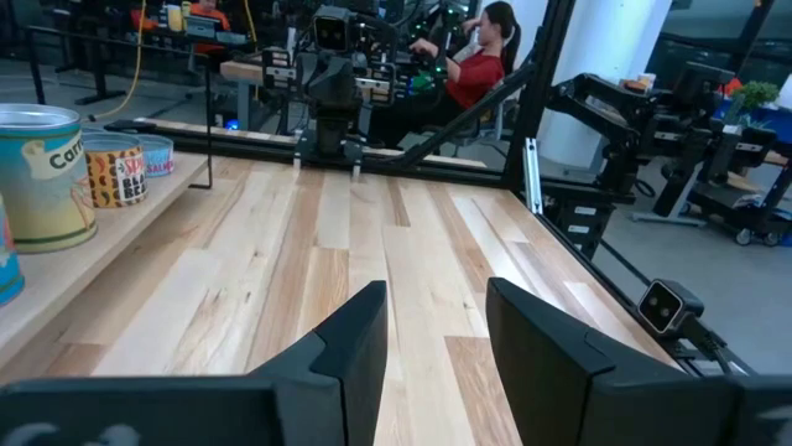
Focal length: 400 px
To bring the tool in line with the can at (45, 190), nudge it left.
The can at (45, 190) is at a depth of 29.6 centimeters.
